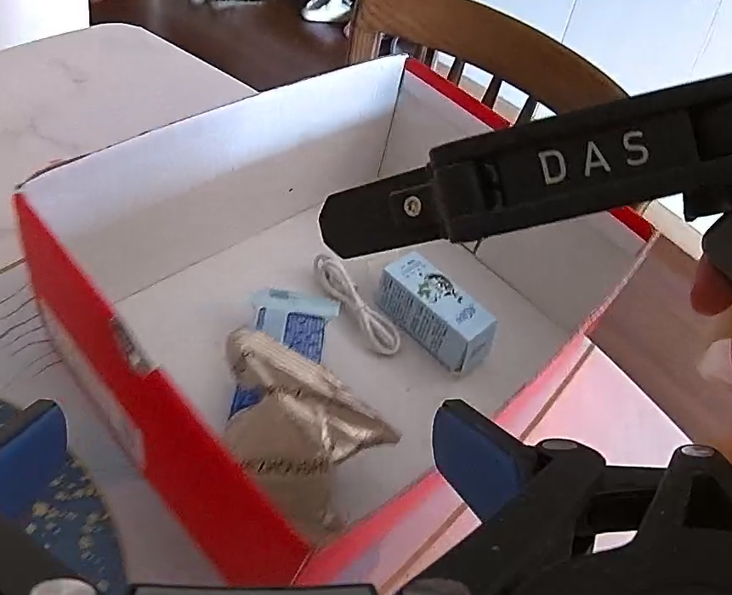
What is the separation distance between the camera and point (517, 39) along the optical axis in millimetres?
704

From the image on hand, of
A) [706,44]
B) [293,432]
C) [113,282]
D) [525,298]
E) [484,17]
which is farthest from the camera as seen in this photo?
[706,44]

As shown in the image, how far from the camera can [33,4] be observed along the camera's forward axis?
3.577 ft

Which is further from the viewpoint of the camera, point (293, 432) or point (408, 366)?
point (408, 366)

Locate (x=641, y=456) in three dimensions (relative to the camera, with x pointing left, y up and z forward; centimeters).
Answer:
(-17.7, -10.0, 36.9)

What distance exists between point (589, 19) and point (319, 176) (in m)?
1.610

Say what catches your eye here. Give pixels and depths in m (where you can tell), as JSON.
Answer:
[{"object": "red box", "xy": [104, 302]}, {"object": "small light-blue carton", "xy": [436, 314], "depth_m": 0.359}, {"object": "blue packet", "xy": [296, 323], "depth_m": 0.346}, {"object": "coiled white cable", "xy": [355, 302]}, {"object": "silver-brown snack pouch", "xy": [300, 438], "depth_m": 0.268}]

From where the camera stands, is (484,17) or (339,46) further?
(339,46)

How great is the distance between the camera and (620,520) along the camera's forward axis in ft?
0.304

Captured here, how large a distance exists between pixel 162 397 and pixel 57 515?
11.5cm

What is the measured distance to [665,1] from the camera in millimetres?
1494

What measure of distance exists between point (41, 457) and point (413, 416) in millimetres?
256

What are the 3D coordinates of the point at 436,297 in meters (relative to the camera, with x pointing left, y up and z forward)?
(-0.041, 0.000, 0.367)

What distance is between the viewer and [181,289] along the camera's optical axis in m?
0.369

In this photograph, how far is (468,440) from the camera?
0.124 meters

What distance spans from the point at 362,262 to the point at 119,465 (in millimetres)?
205

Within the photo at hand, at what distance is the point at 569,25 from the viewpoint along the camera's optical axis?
1.730 metres

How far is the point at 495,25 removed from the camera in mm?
712
